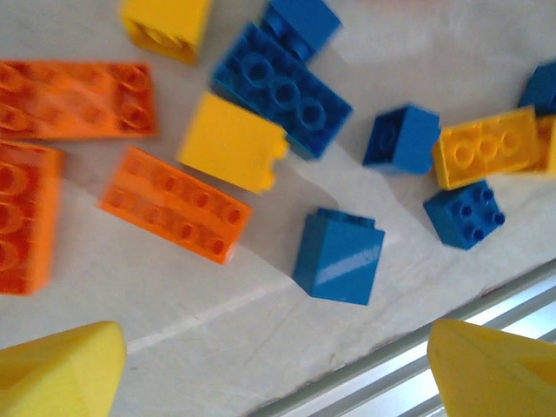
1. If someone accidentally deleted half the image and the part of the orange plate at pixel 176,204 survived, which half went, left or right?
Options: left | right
right
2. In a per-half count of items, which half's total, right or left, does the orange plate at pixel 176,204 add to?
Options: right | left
left
